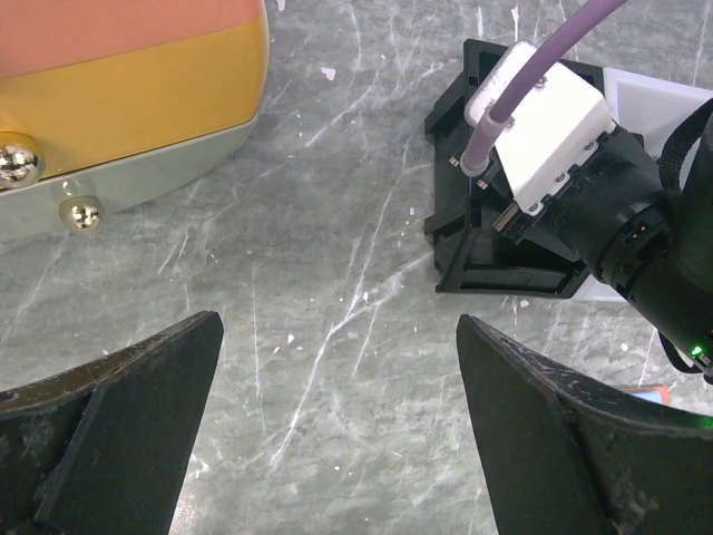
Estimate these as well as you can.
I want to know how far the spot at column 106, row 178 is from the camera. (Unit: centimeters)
23.7 centimeters
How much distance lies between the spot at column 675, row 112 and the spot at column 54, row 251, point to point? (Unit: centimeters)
51.8 centimeters
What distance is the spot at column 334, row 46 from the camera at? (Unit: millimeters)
371 millimeters
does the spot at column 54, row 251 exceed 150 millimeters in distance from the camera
Yes
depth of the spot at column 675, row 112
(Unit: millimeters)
386 millimeters
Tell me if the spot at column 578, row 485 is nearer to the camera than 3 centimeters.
No
